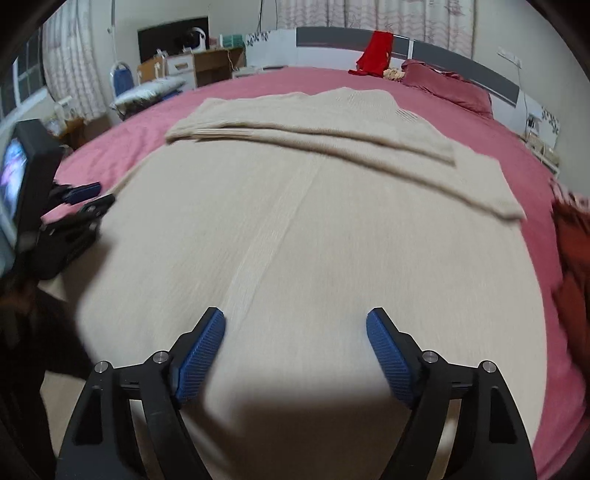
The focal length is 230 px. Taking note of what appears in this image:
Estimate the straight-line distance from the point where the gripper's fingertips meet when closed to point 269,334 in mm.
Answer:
22

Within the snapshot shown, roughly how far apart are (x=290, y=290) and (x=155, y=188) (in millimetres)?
193

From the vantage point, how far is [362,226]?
6.46 inches

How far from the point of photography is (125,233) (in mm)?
170

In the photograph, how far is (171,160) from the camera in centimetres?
24.6

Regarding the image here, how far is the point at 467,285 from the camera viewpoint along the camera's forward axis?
0.128 meters

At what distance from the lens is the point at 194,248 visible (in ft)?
0.509

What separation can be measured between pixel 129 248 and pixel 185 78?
2018 millimetres

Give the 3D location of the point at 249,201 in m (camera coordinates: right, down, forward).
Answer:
(-0.038, -0.041, 0.185)

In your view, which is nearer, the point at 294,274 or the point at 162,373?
the point at 162,373

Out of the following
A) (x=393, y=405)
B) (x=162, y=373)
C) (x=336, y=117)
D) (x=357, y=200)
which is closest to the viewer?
(x=162, y=373)

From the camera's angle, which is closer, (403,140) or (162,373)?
(162,373)

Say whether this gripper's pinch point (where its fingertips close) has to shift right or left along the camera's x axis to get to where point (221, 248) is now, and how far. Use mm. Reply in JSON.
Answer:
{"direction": "left", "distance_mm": 53}

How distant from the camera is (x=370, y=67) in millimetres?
1224

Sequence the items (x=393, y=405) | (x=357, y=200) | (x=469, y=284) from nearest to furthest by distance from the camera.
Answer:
(x=393, y=405) → (x=469, y=284) → (x=357, y=200)

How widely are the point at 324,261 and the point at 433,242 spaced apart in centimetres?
9.0

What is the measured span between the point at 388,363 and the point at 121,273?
19.0cm

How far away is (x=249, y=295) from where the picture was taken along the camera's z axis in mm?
131

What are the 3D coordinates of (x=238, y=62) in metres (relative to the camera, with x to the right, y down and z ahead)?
(-0.580, -1.905, 1.675)

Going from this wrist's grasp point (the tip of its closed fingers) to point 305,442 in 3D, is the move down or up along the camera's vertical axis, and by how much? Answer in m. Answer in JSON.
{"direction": "down", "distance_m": 0.053}

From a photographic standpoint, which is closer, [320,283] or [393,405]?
[393,405]

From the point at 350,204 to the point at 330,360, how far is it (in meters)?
0.123

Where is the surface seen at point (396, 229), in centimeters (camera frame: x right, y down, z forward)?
(7.7, -1.6, 16.1)

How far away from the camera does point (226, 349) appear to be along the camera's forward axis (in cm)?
10.9

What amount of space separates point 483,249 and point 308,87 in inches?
29.55

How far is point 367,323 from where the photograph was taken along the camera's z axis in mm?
111

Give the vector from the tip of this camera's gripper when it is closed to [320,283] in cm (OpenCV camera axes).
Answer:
(1.4, -1.7, 0.5)
